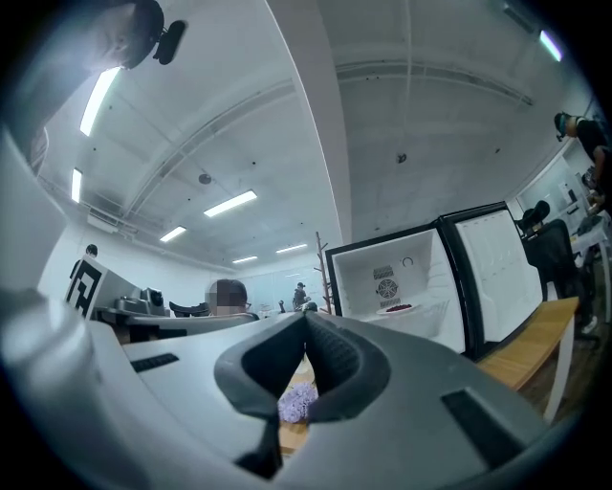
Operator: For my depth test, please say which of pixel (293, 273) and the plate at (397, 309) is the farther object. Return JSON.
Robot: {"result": "pixel (293, 273)"}
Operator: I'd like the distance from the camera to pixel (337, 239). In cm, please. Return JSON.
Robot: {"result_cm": 530.1}
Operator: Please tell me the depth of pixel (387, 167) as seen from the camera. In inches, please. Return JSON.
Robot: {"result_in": 100.8}
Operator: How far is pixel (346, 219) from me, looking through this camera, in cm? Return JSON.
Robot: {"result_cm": 215.5}
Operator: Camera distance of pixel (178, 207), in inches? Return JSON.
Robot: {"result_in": 116.5}
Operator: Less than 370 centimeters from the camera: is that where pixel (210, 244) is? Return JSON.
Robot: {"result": false}
